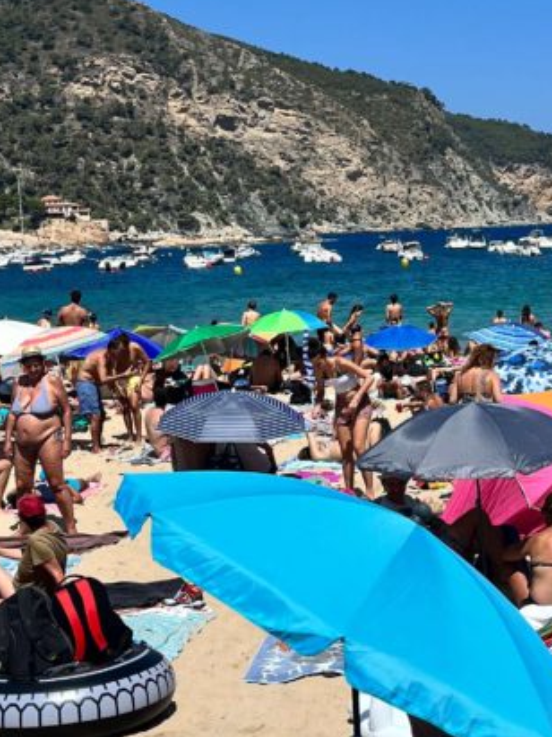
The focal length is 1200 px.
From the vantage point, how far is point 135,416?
50.9 feet

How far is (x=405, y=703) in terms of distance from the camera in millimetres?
3265

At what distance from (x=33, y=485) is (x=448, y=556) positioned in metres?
7.66

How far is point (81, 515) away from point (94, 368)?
5.13 meters

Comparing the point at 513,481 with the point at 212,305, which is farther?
the point at 212,305

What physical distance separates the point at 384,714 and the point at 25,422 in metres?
5.76

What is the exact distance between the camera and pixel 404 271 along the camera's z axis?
230 feet

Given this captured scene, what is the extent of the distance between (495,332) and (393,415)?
2.88 metres

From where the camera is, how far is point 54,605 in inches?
243

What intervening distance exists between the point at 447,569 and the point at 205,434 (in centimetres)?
531

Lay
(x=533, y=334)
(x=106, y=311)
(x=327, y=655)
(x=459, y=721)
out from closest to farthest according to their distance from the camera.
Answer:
(x=459, y=721), (x=327, y=655), (x=533, y=334), (x=106, y=311)

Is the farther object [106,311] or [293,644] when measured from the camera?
[106,311]

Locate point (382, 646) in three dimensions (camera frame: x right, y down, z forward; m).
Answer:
(0.30, 0.76, 3.37)

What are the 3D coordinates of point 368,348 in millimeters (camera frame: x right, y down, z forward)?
(1489, -320, 19162)

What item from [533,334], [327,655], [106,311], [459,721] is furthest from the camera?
[106,311]

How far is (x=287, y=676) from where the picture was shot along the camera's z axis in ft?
22.8

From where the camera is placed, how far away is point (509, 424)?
6.89 meters

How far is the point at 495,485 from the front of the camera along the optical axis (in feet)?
25.4

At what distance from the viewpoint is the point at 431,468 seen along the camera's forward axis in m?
6.64

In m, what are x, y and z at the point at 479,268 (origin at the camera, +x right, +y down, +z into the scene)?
(12.22, -6.01, 71.01)

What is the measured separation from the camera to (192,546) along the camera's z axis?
388 cm

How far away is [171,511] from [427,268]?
69613 millimetres

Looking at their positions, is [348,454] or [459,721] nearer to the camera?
[459,721]
